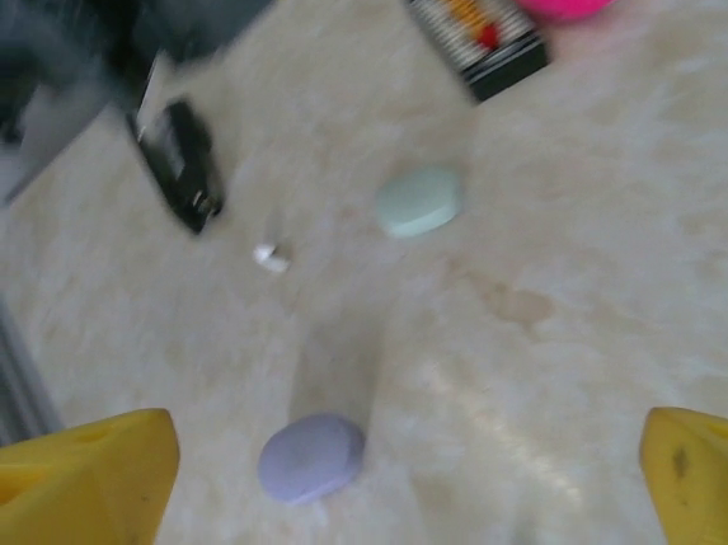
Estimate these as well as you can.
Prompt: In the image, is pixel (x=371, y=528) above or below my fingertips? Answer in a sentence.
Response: In the image, pixel (x=371, y=528) is below the fingertips.

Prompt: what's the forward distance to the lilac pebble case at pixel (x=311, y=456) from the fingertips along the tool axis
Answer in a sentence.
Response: Looking down the gripper's axis, the fingertips are behind the lilac pebble case at pixel (x=311, y=456) by 12.8 cm.

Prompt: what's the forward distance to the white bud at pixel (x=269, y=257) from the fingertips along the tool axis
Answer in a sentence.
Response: Looking down the gripper's axis, the fingertips are behind the white bud at pixel (x=269, y=257) by 26.5 cm.

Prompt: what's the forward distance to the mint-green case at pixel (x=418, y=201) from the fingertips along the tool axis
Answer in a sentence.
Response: Looking down the gripper's axis, the fingertips are behind the mint-green case at pixel (x=418, y=201) by 24.0 cm.

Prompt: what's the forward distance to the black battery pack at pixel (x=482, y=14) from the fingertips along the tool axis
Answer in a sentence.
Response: Looking down the gripper's axis, the fingertips are behind the black battery pack at pixel (x=482, y=14) by 36.4 cm.

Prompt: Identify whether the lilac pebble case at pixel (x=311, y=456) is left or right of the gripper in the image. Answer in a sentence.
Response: With respect to the fingers, the lilac pebble case at pixel (x=311, y=456) is located on the left.

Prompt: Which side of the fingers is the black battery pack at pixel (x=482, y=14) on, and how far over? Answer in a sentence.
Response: With respect to the gripper tips, the lateral displacement of the black battery pack at pixel (x=482, y=14) is 6.0 cm to the right.

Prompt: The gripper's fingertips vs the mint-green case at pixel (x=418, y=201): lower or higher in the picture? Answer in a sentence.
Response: The gripper's fingertips are lower in the picture.

